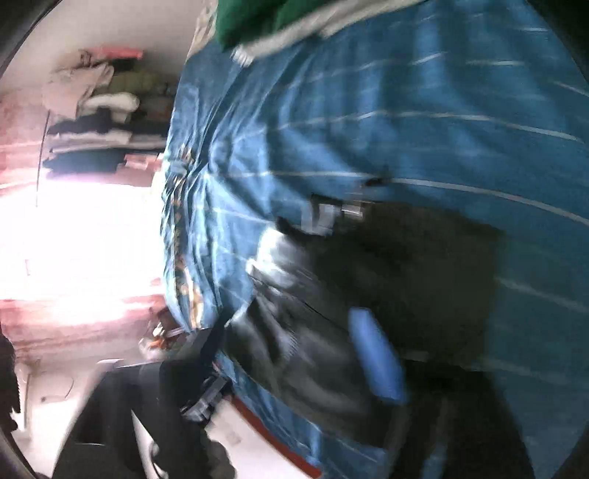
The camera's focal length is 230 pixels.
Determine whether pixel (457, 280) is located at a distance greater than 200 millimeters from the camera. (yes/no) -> No.
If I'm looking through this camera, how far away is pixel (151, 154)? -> 1193 millimeters.
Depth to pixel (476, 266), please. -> 99 millimeters.
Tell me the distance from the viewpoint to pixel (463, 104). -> 89 millimeters.
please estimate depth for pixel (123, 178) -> 1279 millimeters.
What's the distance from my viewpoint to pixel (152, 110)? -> 1269 millimeters.
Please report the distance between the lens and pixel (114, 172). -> 1188 millimeters.
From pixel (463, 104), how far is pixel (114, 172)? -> 1868 millimeters.
